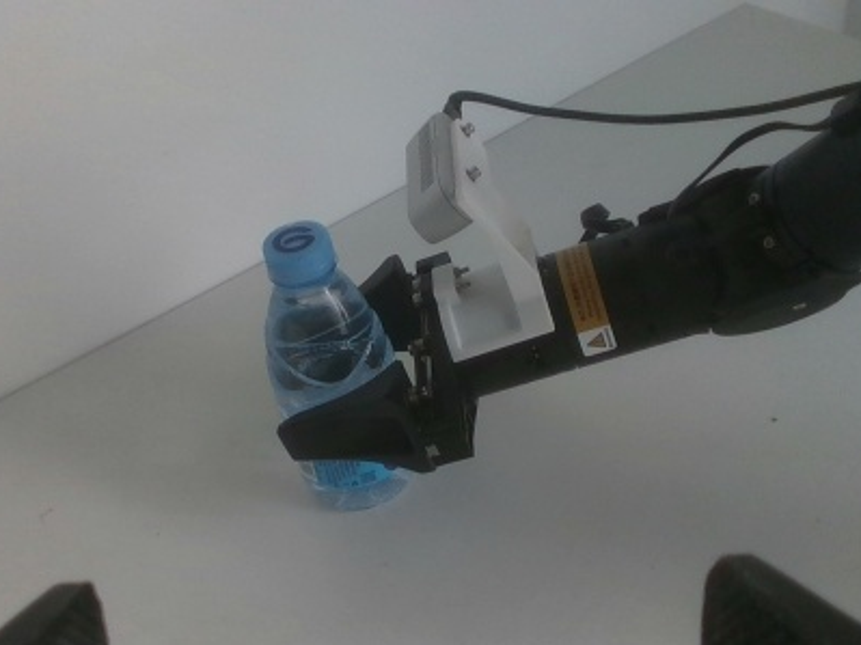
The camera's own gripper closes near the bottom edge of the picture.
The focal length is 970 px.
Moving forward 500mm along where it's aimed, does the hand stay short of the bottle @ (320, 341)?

no

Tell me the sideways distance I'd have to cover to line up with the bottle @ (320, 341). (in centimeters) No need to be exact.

left 3cm

